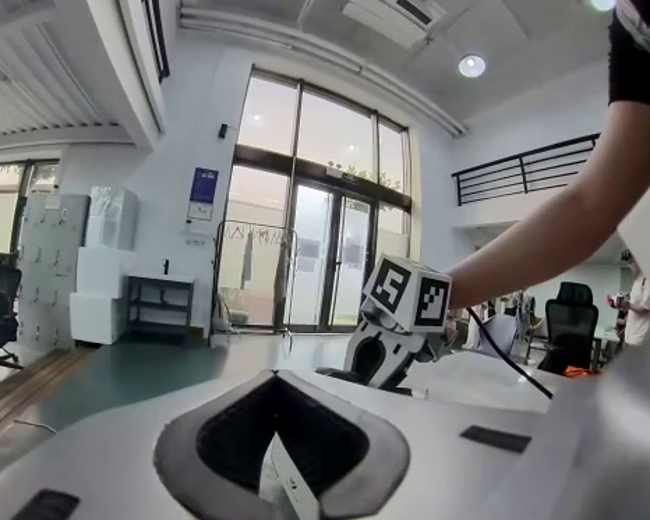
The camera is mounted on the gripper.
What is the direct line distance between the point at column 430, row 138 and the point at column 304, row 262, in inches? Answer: The distance is about 153.9in.
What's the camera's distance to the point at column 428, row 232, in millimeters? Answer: Estimated at 4018mm.
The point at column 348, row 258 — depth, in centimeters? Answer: Approximately 344.9cm.
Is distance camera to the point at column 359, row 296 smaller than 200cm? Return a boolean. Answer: False
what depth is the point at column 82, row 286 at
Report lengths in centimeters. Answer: I'd say 116.9cm.
